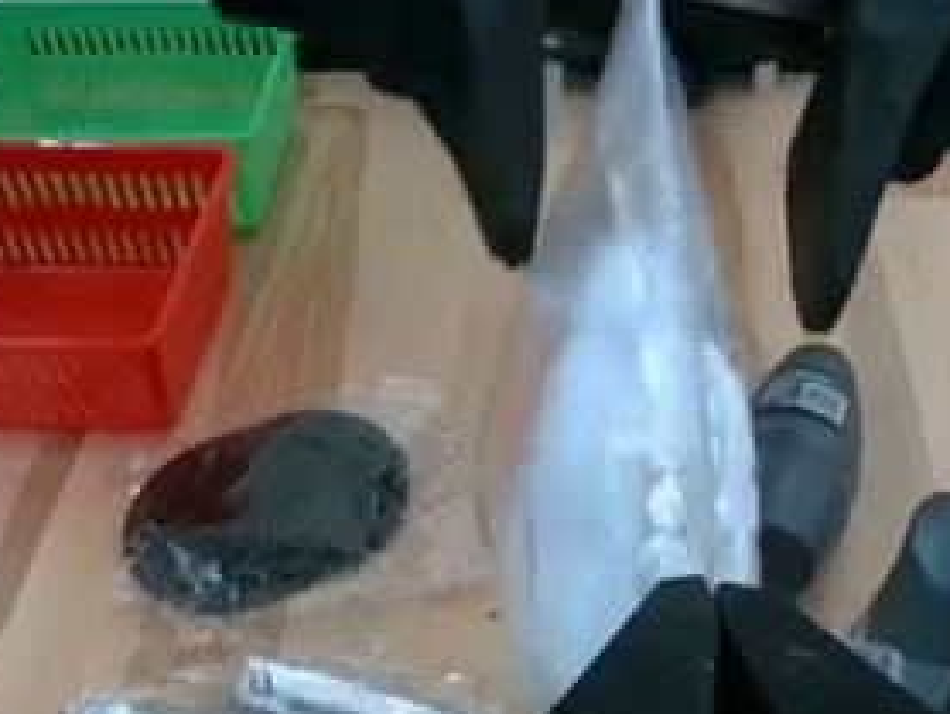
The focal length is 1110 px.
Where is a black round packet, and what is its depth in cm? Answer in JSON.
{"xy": [268, 510], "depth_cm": 38.0}
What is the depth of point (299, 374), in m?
0.431
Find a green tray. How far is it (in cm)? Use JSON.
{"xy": [52, 66], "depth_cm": 51.8}
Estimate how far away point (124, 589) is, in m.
0.364
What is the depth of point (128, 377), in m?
0.381
